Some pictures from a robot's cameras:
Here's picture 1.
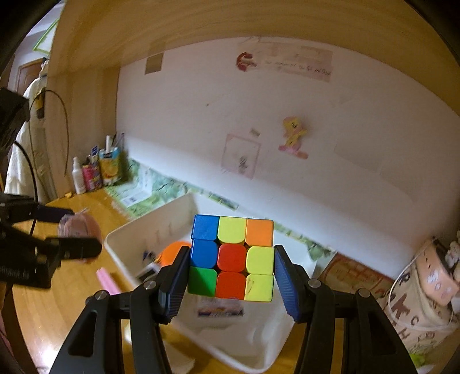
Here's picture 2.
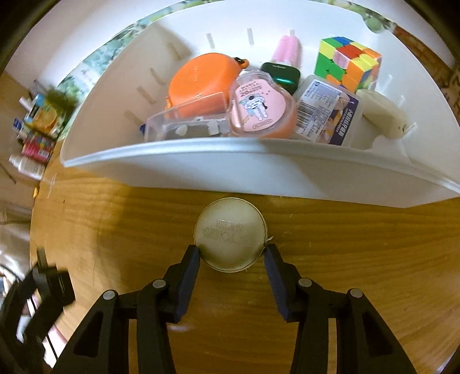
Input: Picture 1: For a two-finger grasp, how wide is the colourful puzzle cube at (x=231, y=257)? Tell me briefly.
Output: About 0.053 meters across.
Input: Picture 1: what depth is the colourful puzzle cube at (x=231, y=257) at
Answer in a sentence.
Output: The colourful puzzle cube at (x=231, y=257) sits about 0.108 meters away.
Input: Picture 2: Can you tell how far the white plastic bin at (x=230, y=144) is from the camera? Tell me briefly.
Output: 0.057 meters.
